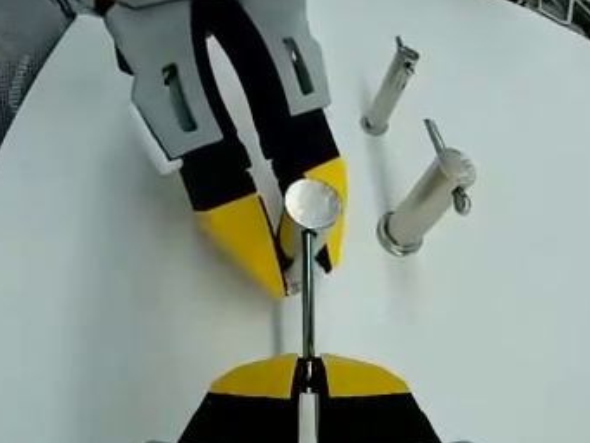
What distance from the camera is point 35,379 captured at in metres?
0.13

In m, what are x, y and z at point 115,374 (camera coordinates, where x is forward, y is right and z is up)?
(0.138, -0.079, -0.069)

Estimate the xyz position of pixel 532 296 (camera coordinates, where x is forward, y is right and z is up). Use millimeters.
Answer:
(192, 148, -50)

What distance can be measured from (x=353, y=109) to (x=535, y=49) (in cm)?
35.2

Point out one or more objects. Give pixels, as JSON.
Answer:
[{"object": "cotter pin", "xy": [307, 298]}]

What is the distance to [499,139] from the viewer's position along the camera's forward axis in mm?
258

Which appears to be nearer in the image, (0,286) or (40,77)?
(0,286)

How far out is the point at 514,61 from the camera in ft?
1.11

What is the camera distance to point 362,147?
0.23 meters

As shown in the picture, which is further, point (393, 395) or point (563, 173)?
point (563, 173)

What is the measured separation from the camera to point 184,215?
18.2 centimetres

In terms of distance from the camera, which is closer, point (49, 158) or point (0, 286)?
point (0, 286)

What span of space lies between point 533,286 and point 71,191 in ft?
0.93

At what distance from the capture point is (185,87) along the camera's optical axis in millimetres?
120

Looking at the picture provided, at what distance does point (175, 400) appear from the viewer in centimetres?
13.9

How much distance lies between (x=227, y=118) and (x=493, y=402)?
0.19 meters

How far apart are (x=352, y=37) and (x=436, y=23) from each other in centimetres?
13.0

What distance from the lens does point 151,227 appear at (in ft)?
0.57
